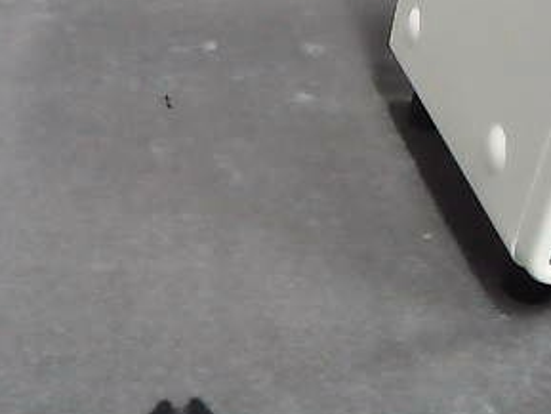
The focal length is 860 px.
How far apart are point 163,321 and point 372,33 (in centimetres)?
32.9

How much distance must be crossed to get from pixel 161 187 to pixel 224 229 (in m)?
0.043

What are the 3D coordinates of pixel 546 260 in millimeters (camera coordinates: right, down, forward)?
(94, 19, 317)

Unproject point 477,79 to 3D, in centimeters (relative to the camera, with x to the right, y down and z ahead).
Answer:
(8.1, -5.2, 36.2)

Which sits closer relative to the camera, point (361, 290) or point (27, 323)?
point (27, 323)

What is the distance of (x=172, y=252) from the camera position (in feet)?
1.158

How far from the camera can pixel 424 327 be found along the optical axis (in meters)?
0.332

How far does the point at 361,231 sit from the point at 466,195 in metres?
0.064

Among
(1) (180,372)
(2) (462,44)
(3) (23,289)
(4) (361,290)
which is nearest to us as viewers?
(1) (180,372)

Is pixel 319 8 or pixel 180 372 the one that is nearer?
pixel 180 372

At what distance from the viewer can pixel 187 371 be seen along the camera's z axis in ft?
0.971

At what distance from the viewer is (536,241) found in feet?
1.035

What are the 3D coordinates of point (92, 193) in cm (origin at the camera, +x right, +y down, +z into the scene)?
(-8.2, -0.6, 38.4)

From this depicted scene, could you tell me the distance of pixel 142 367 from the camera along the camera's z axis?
0.968ft

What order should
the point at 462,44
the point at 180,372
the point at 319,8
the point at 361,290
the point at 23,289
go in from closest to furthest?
1. the point at 180,372
2. the point at 23,289
3. the point at 361,290
4. the point at 462,44
5. the point at 319,8

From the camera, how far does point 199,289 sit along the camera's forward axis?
33.5 centimetres

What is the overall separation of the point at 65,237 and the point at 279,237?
90mm

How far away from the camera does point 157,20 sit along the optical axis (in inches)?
22.47

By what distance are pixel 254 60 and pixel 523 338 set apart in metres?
0.262

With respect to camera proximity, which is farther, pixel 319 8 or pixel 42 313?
pixel 319 8

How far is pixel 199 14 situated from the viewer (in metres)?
0.588

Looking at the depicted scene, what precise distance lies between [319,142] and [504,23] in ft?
0.434

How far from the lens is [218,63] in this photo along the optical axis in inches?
20.57
